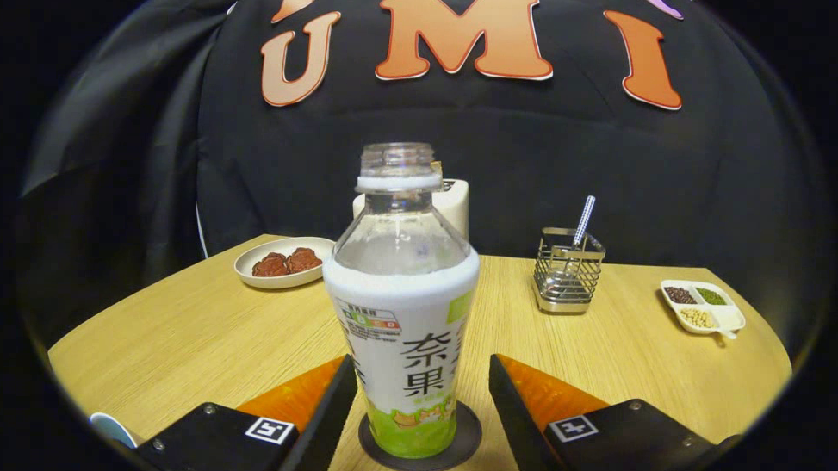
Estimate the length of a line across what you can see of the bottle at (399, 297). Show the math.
True size ≈ 4.8 cm
Opposite edges: (325, 287), (469, 308)
Apparent size = √((469 − 325)² + (308 − 287)²) = 146 px
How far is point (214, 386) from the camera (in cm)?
20.1
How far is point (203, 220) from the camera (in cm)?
81.3
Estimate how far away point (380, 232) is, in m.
0.090
